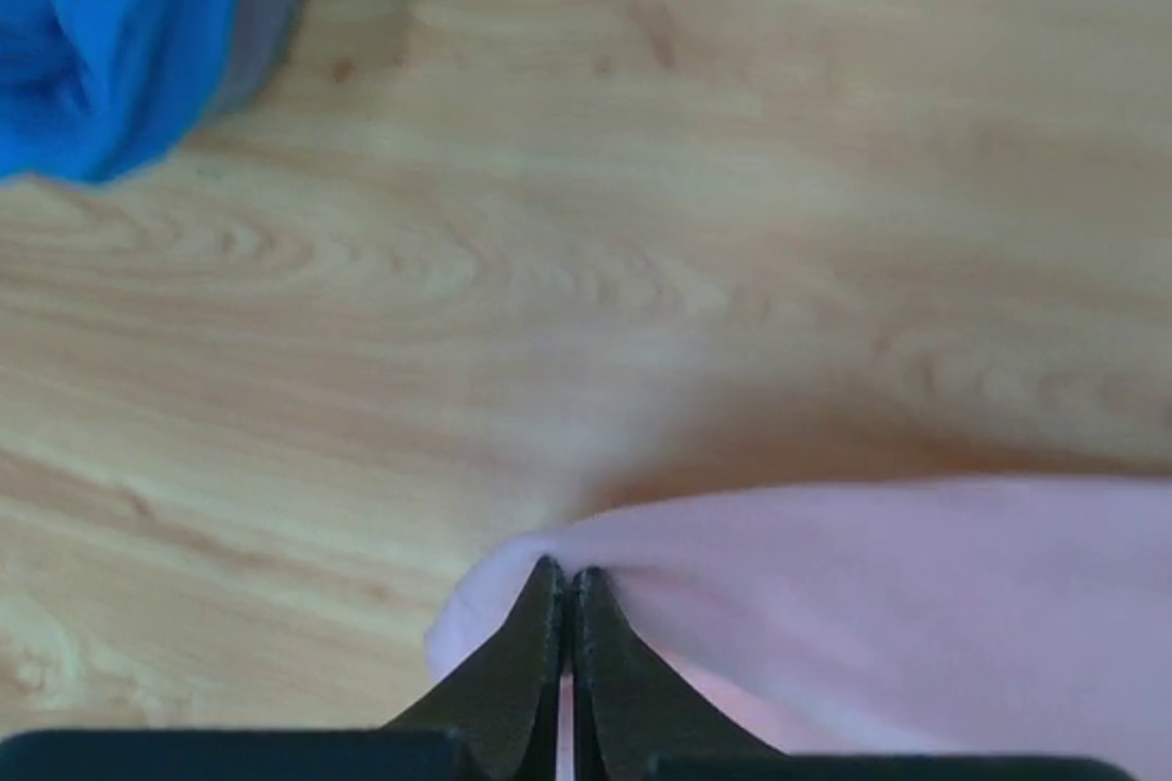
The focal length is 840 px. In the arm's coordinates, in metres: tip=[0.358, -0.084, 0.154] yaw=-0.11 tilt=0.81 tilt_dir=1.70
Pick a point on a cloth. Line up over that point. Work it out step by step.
Cloth: pixel (69, 69)
Spot straight below the gripper: (641, 531)
Error right in the picture ≈ -0.150 m
Error up in the picture ≈ 0.122 m
Picture right, in the arm's axes = (cos(yaw), sin(yaw)) = (cos(-0.11), sin(-0.11)) = (0.994, -0.110)
Picture up, in the arm's axes = (-sin(yaw), cos(yaw)) = (0.110, 0.994)
Move = error right × picture right + error up × picture up = -0.150 × (0.994, -0.110) + 0.122 × (0.110, 0.994) = (-0.136, 0.138) m
New position = tip + move = (0.358, -0.084) + (-0.136, 0.138) = (0.222, 0.054) m
Length of the move = √((-0.136)² + 0.138²) = 0.194 m
Lined up before the move (within 0.02 m)? 0.194 ≥ 0.02, so no
